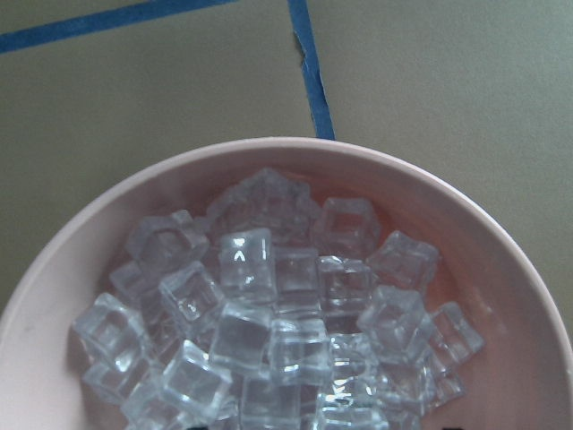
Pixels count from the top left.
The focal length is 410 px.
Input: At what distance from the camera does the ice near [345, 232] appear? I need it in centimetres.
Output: around 18.4cm
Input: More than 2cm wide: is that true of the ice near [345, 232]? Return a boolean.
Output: true
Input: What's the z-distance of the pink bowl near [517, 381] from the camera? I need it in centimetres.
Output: around 16.5cm
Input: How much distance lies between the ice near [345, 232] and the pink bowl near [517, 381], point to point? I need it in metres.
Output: around 0.091m
